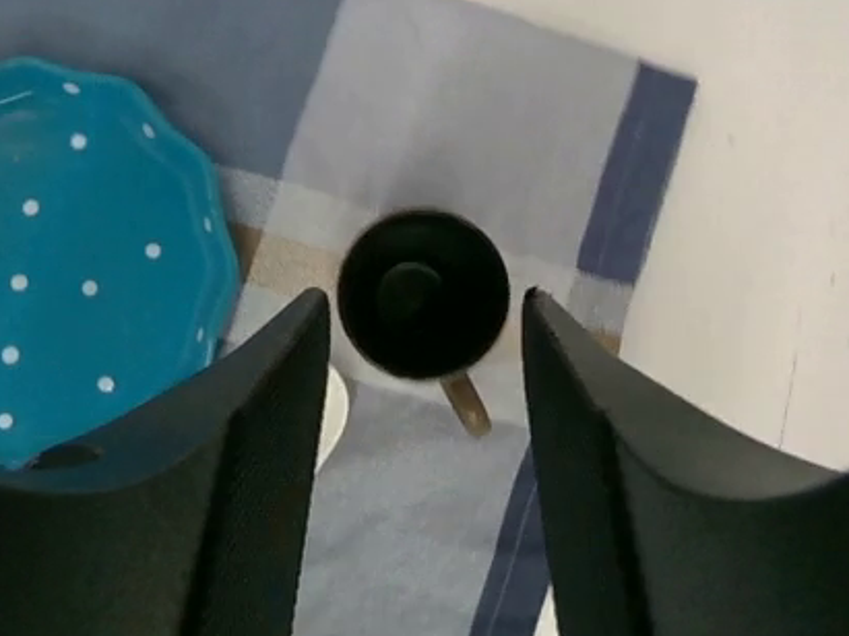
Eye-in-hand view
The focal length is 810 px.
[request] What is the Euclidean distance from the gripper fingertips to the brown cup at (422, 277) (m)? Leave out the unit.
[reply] 0.193
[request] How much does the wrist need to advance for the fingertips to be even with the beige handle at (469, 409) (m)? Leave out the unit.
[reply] 0.058
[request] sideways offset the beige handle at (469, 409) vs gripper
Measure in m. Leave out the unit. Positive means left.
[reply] -0.015
